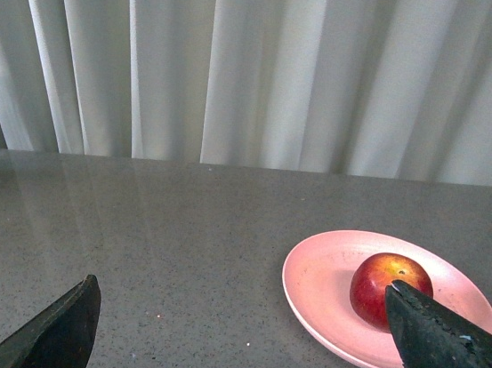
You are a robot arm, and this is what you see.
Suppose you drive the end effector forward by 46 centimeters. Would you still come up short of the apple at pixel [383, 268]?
no
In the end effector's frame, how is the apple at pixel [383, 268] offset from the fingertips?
17.7 centimeters to the right / 16.2 centimeters down / 21.4 centimeters forward
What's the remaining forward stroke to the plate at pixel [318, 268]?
~29.3 centimeters
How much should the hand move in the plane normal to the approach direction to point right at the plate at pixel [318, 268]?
14.0 centimeters to the right / 22.5 centimeters down
